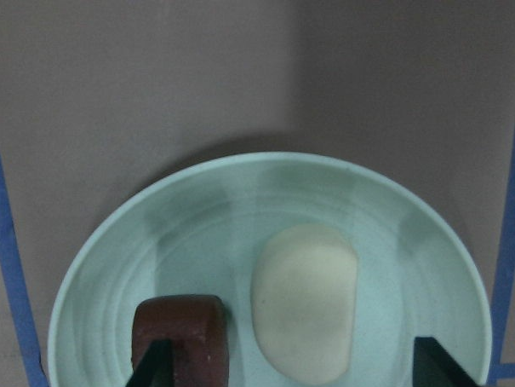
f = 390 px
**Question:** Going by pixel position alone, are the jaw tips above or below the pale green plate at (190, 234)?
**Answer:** The jaw tips appear below the pale green plate at (190, 234) in the image.

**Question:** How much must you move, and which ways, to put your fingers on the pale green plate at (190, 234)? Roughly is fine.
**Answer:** 4 cm to the left, 4 cm up and 3 cm forward in the hand's frame.

